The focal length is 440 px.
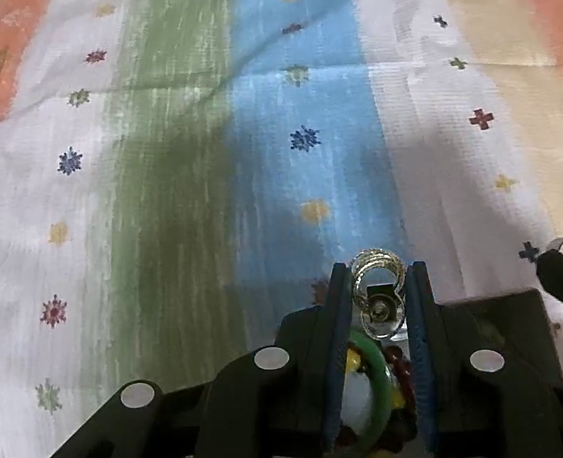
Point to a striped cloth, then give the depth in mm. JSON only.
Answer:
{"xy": [298, 73], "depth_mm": 342}

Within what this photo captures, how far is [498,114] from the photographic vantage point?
0.316 metres

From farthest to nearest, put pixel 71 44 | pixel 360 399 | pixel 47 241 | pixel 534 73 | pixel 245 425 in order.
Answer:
pixel 71 44
pixel 534 73
pixel 47 241
pixel 360 399
pixel 245 425

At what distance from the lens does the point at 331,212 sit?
0.296 meters

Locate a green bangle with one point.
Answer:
(381, 388)

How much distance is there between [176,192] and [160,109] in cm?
7.7

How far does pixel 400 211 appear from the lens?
293mm

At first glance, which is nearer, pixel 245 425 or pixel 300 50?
pixel 245 425

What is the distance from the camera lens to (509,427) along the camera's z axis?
2.33 inches

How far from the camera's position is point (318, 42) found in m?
0.353

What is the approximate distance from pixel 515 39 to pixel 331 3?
0.612 ft

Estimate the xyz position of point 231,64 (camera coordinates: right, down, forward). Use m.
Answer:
(-0.046, -0.137, 0.351)

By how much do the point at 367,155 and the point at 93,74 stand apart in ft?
0.836

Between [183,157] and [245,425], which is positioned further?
[183,157]

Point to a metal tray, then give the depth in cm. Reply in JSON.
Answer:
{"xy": [507, 323], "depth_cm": 19.8}

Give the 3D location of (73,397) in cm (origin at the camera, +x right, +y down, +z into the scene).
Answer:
(-13.8, 10.9, 24.4)

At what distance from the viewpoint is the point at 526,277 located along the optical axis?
0.266 meters

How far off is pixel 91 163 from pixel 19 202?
0.071 metres

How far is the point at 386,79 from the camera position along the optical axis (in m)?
0.335

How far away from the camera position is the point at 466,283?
0.886 feet
